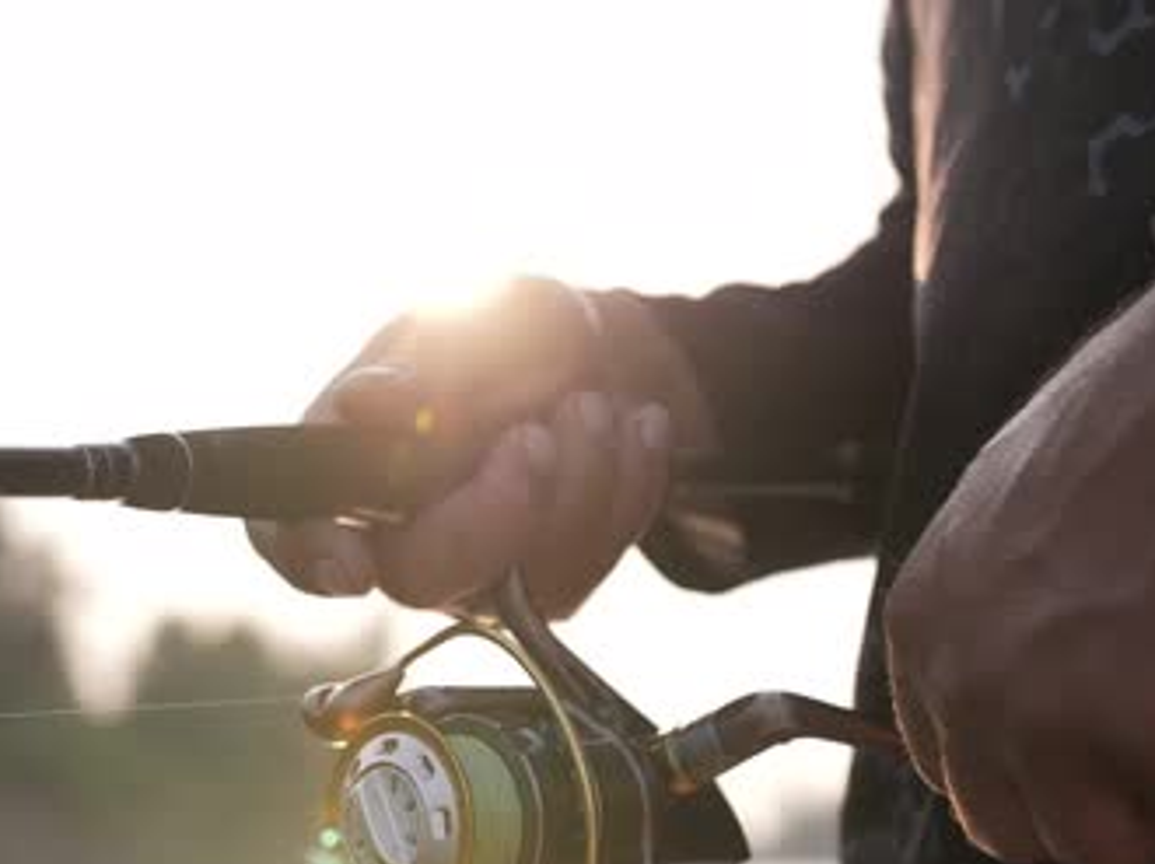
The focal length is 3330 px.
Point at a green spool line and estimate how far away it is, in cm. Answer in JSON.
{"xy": [488, 820], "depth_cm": 72.2}
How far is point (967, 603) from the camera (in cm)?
55.2
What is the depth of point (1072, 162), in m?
0.642
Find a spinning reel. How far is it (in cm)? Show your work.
Location: (533, 792)
Endpoints: (330, 813), (897, 750)
Apparent size = sqrt((897 - 330)^2 + (813 - 750)^2) = 570 px
True size: about 12.6 cm
Depth = focal length * true size / apparent size = 3330 * 12.6 / 570 = 73.6 cm
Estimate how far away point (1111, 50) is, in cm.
63.4
